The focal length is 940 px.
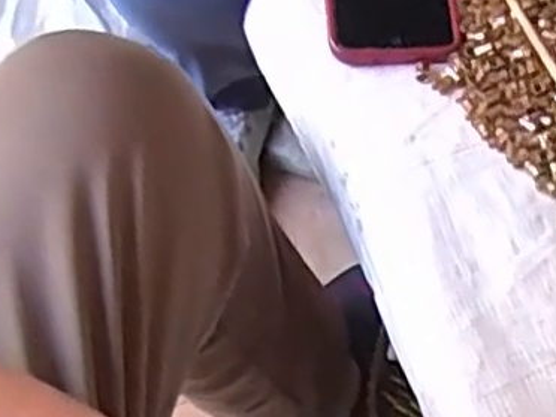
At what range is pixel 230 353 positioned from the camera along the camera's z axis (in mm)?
631

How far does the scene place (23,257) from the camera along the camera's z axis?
20.23 inches

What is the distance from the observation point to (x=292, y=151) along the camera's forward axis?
3.201 feet

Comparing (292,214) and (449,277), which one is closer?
(449,277)

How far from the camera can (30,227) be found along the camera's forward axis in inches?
19.97

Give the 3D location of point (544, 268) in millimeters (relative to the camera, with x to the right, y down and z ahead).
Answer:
(142, 32, 497)

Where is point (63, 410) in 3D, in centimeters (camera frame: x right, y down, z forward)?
(-8.4, 7.9, 37.9)

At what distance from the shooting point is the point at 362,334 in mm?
841

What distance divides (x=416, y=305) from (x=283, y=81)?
16.7 cm

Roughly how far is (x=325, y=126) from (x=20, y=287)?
0.637ft

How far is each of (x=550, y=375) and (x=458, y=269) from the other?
7.2cm

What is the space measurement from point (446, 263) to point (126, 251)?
0.559 feet

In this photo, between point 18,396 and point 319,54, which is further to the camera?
point 319,54

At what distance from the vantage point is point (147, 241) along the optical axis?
508 mm

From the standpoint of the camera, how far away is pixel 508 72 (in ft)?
1.79

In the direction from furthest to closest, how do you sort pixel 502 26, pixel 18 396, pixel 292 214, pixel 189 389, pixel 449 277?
pixel 292 214
pixel 189 389
pixel 502 26
pixel 449 277
pixel 18 396

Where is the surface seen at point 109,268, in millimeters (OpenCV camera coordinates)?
(-89, 32, 508)

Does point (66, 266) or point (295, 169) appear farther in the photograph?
point (295, 169)

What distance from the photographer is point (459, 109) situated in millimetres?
540

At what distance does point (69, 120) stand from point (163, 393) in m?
0.17

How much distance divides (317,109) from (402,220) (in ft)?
0.30

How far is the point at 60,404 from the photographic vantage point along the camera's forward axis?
1.253 ft

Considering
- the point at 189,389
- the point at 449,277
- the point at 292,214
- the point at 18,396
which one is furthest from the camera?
the point at 292,214
